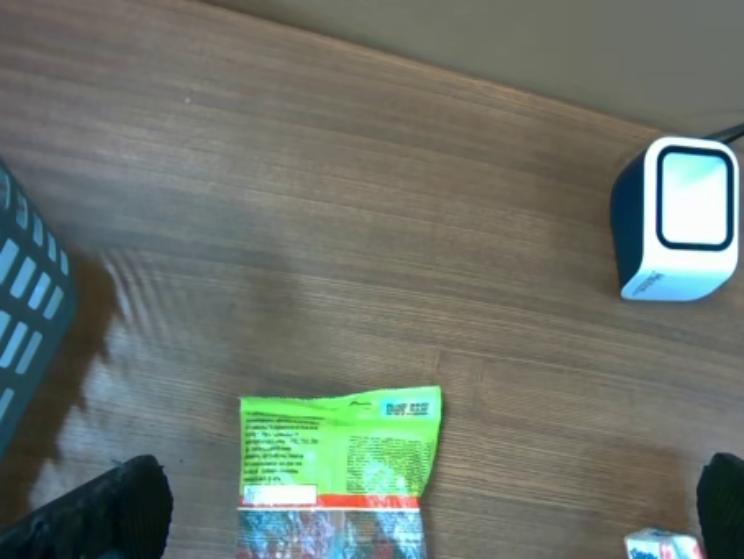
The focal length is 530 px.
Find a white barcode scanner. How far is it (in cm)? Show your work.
Pixel: (674, 194)
Endpoints: (615, 183), (739, 217)
Span in the image = sqrt((739 - 615)^2 + (217 - 183)^2) = 129 px
Actual span ≈ 10.5 cm
Distance = focal length * actual span / span in the image = 530 * 10.5 / 129 = 43.1 cm
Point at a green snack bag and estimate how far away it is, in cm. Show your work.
Pixel: (340, 451)
Endpoints: (240, 488), (423, 488)
Span in the image = 423 - 240 = 183 px
Actual span ≈ 12.1 cm
Distance = focal length * actual span / span in the image = 530 * 12.1 / 183 = 35.0 cm
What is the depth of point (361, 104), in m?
0.494
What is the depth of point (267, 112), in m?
0.474
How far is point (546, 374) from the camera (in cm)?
43.9
